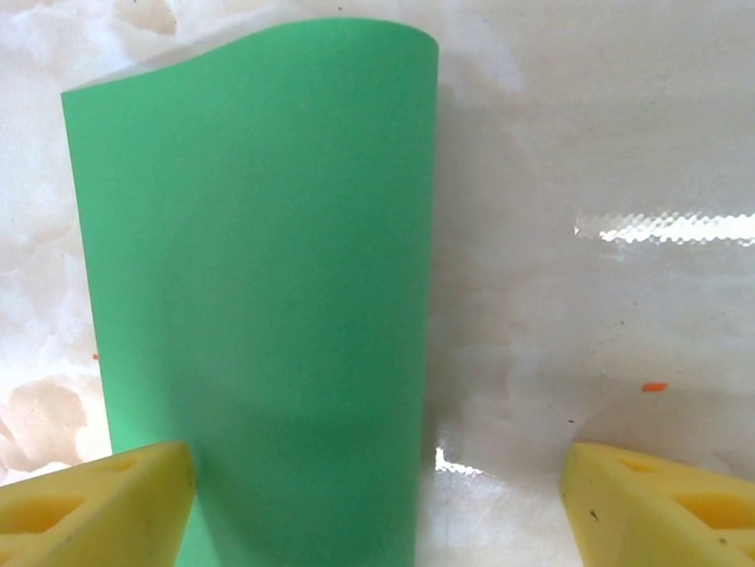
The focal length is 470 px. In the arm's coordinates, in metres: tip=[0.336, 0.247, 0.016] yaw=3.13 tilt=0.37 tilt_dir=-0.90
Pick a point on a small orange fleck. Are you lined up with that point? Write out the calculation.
Small orange fleck: at (654, 386)
Where the gripper would land: (385, 454)
Gap right in the picture ≈ 0.051 m
Gap up in the picture ≈ 0.018 m
Picture right, in the arm's axes = (cos(yaw), sin(yaw)) = (cos(3.13), sin(3.13)) = (-1.000, 0.012)
Picture up, in the arm's axes = (-sin(yaw), cos(yaw)) = (-0.012, -1.000)
Move = gap right × picture right + gap up × picture up = 0.051 × (-1.000, 0.012) + 0.018 × (-0.012, -1.000) = (-0.051, -0.017) m
New position = tip + move = (0.336, 0.247) + (-0.051, -0.017) = (0.285, 0.230) m
Length of the move = √((-0.051)² + (-0.017)²) = 0.054 m
Lined up (within 0.02 m)? 0.054 ≥ 0.02, so no
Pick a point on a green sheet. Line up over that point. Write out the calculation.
Green sheet: at (253, 176)
Where the gripper would land: (385, 454)
Gap right in the picture ≈ -0.026 m
Gap up in the picture ≈ 0.057 m
Picture right, in the arm's axes = (cos(yaw), sin(yaw)) = (cos(3.13), sin(3.13)) = (-1.000, 0.012)
Picture up, in the arm's axes = (-sin(yaw), cos(yaw)) = (-0.012, -1.000)
Move = gap right × picture right + gap up × picture up = -0.026 × (-1.000, 0.012) + 0.057 × (-0.012, -1.000) = (0.025, -0.057) m
New position = tip + move = (0.336, 0.247) + (0.025, -0.057) = (0.361, 0.190) m
Length of the move = √(0.025² + (-0.057)²) = 0.062 m
Lined up already (within 0.02 m)? 0.062 ≥ 0.02, so no
